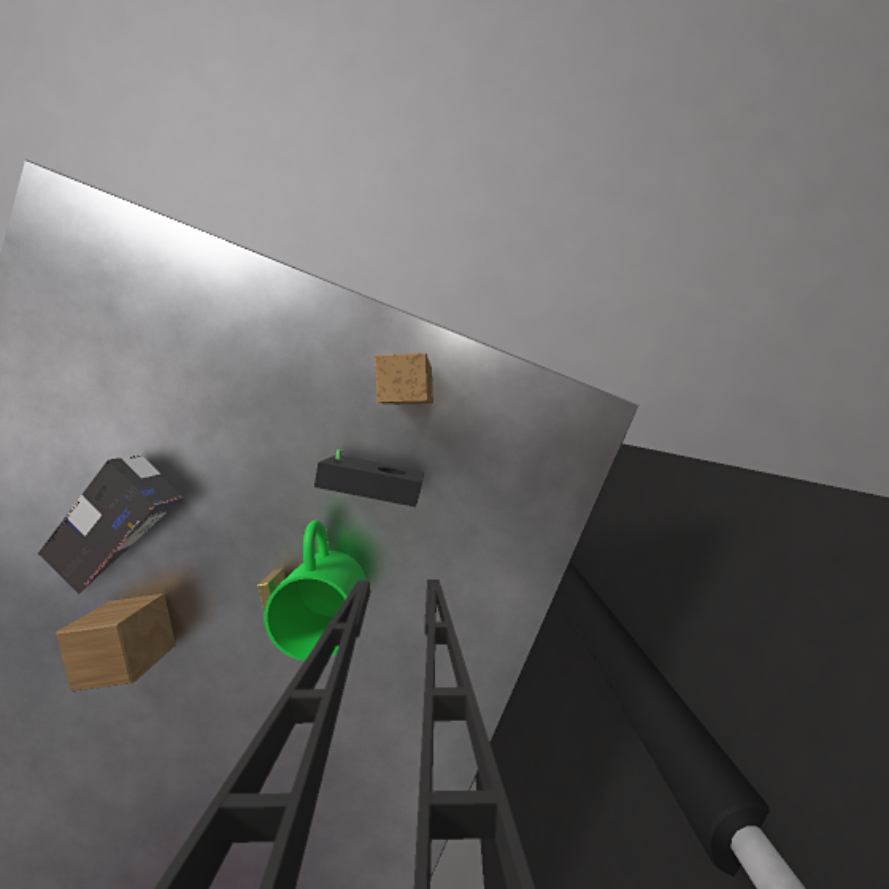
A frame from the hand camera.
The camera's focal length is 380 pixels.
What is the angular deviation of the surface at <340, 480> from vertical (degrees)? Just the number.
90
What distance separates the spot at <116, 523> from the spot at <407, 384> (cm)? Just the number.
32.5
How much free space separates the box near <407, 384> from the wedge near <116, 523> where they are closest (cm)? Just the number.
24.0
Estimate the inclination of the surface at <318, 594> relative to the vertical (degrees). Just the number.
90
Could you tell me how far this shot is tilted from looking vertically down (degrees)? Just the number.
5
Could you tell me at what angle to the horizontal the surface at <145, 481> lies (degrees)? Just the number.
90
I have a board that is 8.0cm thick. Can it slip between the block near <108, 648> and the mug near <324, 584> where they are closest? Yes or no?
Yes.
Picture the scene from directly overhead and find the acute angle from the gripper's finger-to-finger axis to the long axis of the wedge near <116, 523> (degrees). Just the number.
41
